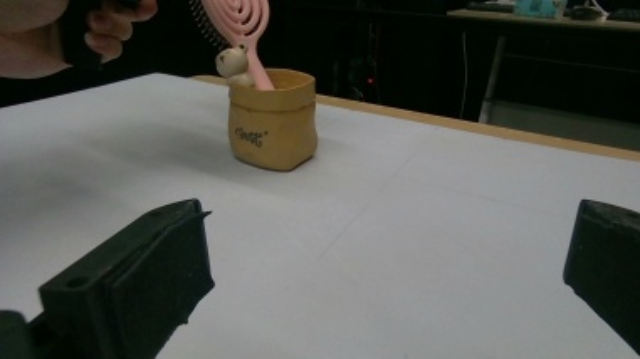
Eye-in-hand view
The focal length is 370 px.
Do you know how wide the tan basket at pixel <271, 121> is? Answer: ~7.6 centimeters
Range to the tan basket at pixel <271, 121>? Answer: ~31.2 centimeters
